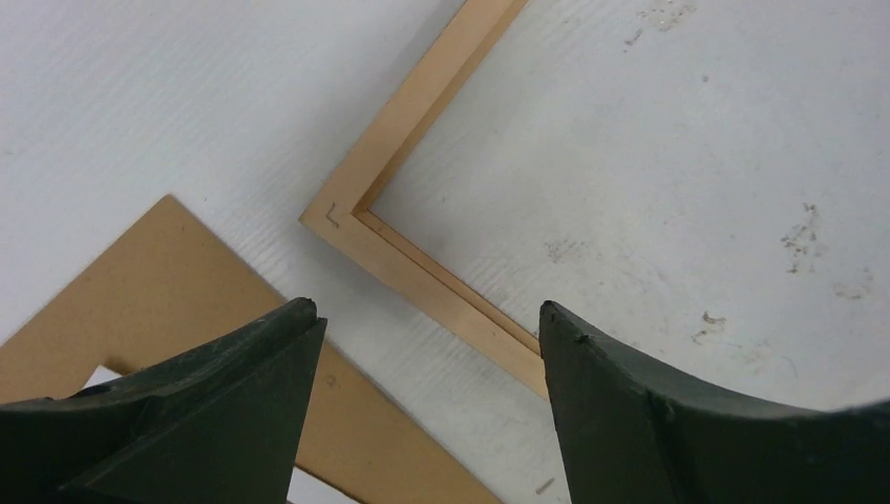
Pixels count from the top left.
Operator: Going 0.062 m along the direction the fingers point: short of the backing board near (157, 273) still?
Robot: no
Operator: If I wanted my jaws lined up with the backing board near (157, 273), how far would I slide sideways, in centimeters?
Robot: Close to 11.5 cm left.
